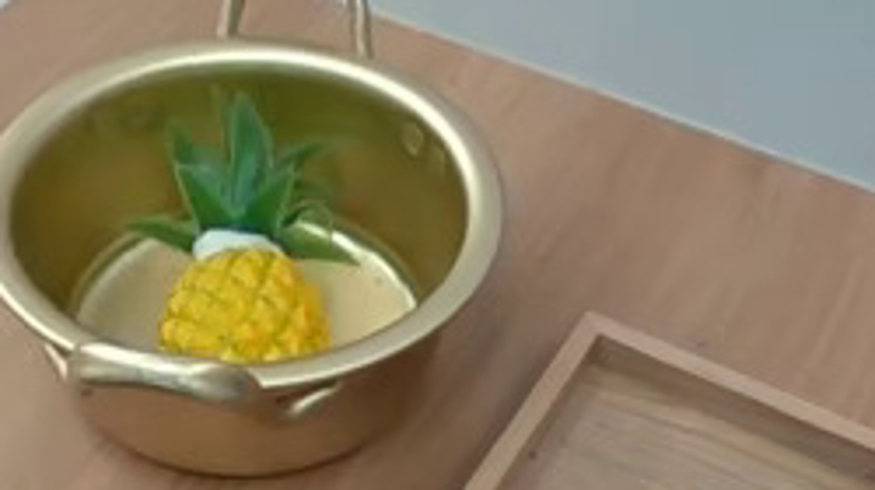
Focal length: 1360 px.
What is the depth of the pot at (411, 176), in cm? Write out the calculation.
Physical span ≈ 15.9 cm
Opposite edges: (126, 57), (387, 426)
Span in the image = √((387 - 126)² + (426 - 57)²) = 452 px
Depth = focal length · physical span / span in the image = 1360 · 15.9 / 452 = 47.8 cm
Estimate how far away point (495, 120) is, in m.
0.565
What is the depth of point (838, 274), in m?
0.513
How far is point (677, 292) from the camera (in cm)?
50.4
